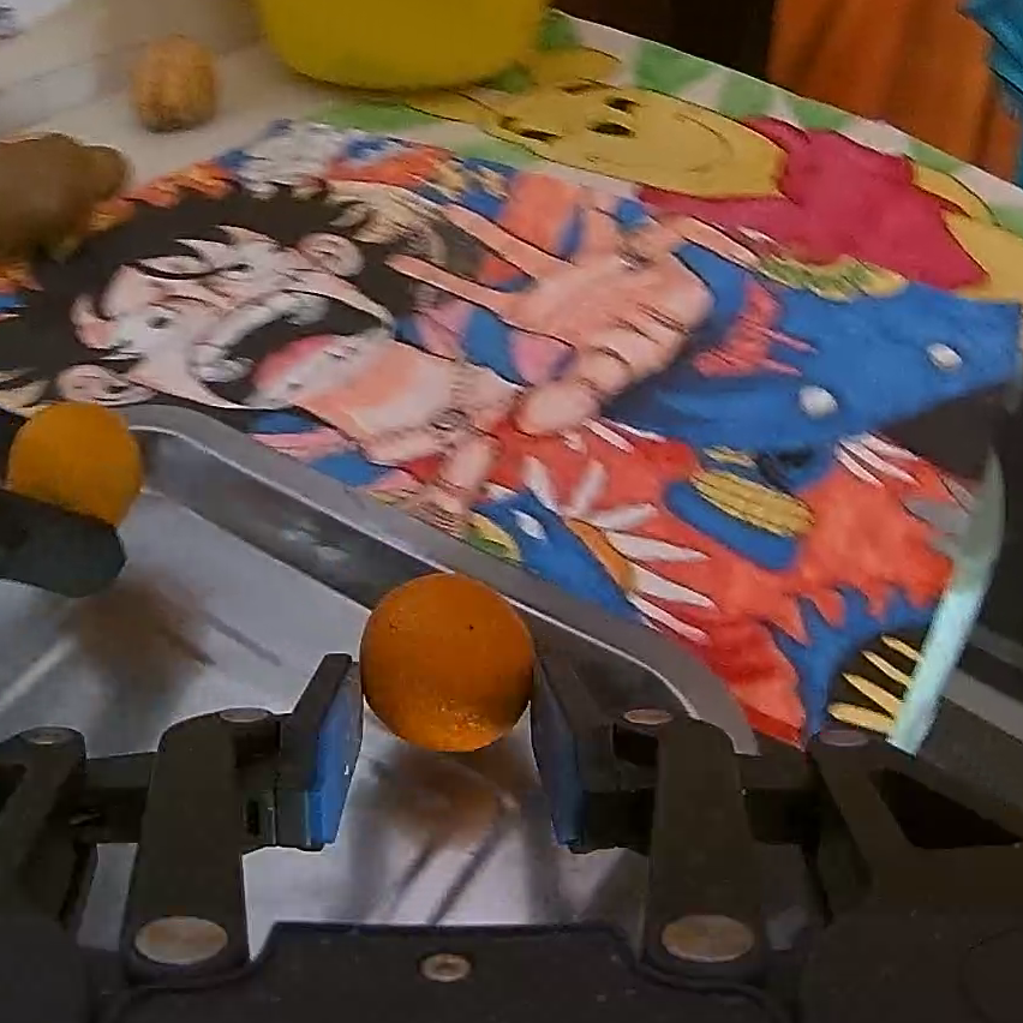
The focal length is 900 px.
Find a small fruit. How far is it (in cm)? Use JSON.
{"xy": [446, 647], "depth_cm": 13.7}
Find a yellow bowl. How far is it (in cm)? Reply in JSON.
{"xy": [432, 9], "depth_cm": 42.3}
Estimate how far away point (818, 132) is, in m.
0.461
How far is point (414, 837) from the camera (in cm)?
16.7
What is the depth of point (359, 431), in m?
0.264
